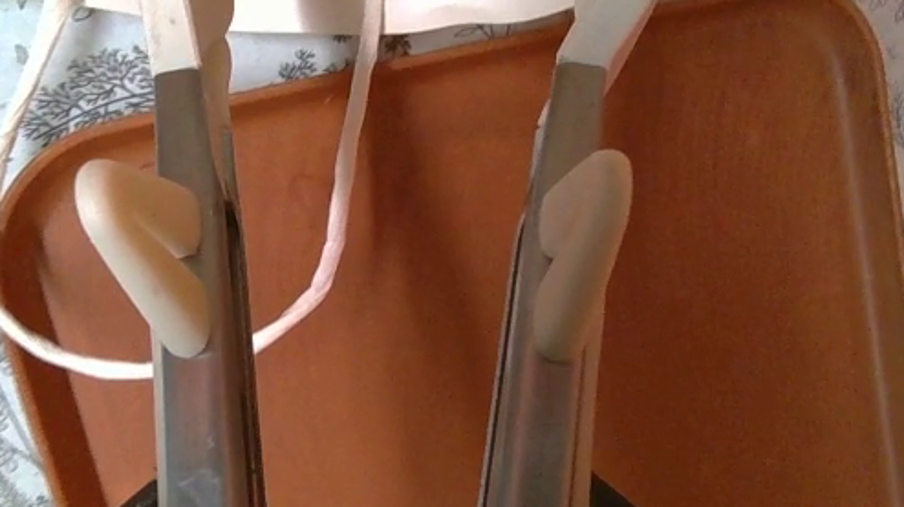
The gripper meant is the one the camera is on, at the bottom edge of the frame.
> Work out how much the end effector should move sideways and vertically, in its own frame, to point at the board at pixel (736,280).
12.1cm right, then 3.5cm down
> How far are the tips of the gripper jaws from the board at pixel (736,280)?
about 18.2cm
